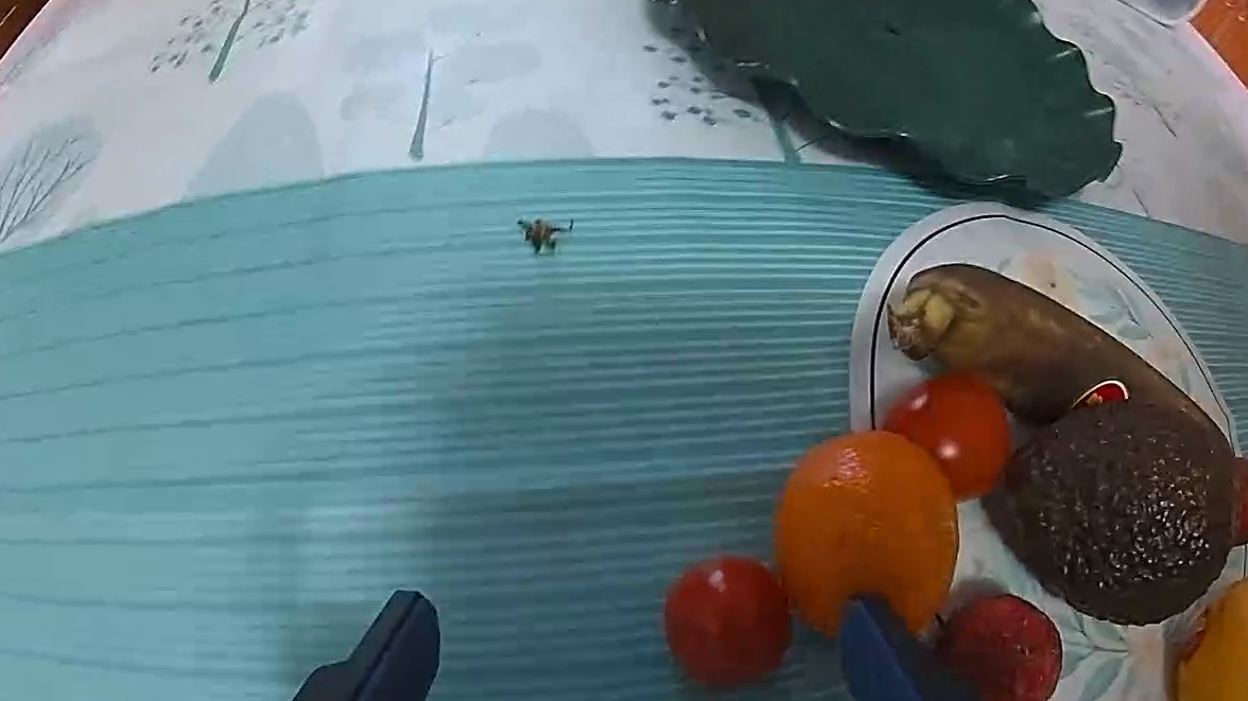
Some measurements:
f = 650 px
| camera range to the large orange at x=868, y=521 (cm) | 11.9 |
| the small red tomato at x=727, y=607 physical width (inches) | 1.0 |
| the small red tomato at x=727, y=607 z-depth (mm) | 126 |
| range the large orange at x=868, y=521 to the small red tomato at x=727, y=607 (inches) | 1.3 |
